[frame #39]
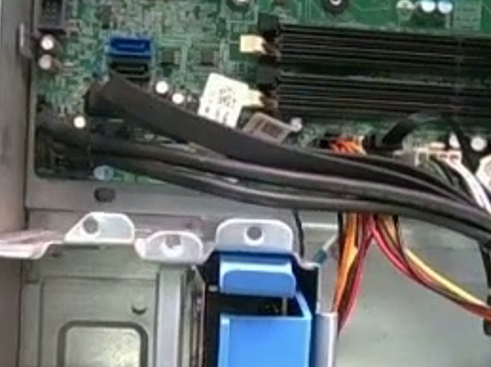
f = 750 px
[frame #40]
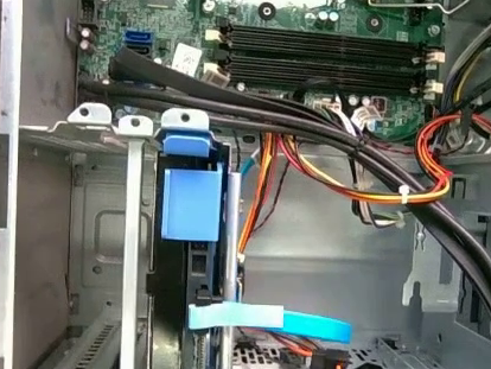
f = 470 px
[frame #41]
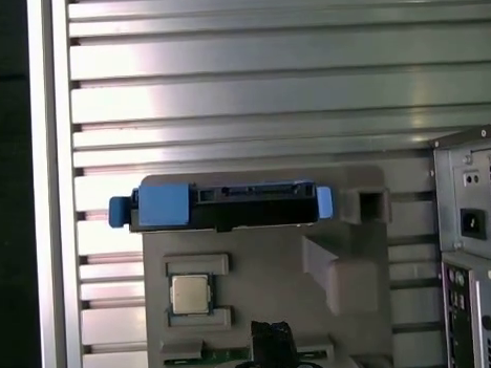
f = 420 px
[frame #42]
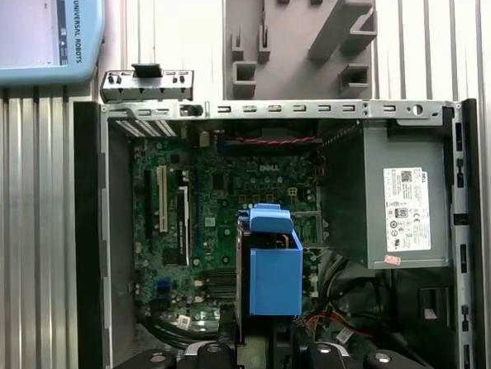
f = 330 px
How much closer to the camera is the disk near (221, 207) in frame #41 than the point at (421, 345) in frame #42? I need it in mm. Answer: 151 millimetres
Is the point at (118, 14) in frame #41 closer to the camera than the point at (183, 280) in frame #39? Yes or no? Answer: no
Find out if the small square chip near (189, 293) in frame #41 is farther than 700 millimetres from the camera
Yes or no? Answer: no
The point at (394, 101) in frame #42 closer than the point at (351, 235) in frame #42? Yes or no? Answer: yes
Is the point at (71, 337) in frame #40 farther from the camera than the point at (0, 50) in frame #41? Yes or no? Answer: no
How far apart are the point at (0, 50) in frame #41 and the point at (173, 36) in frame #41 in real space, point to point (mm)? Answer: about 1070 millimetres
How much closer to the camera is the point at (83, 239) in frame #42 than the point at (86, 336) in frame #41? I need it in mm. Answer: 100 millimetres
